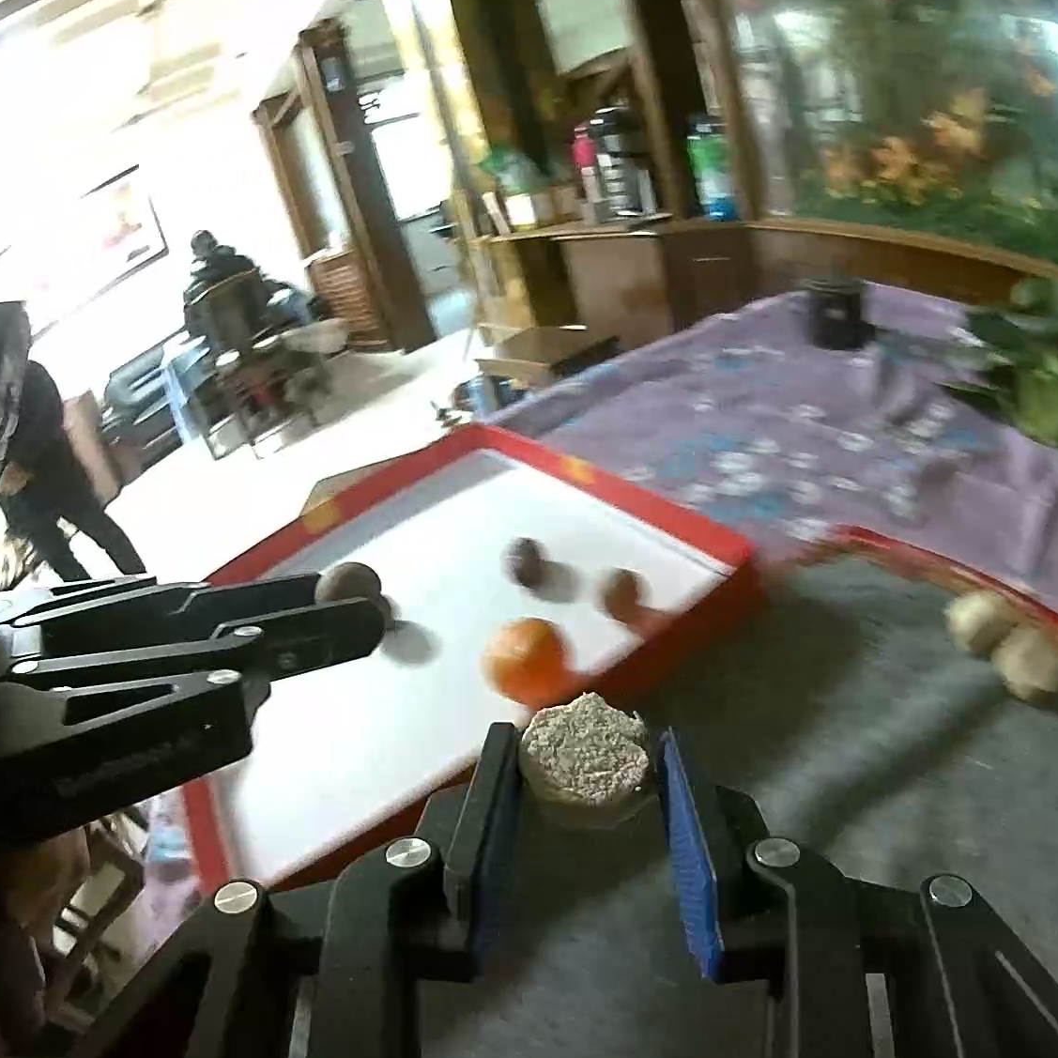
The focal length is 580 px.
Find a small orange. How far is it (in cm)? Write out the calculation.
Pixel: (525, 668)
Edges: (508, 696), (548, 622)
Apparent span = √((548 − 508)² + (696 − 622)²) = 84 px
Real span ≈ 3.3 cm
Depth = focal length × real span ÷ apparent span = 580 × 3.3 ÷ 84 = 22.8 cm
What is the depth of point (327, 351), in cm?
288.6
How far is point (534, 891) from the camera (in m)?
0.176
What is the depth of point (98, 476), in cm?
298.6
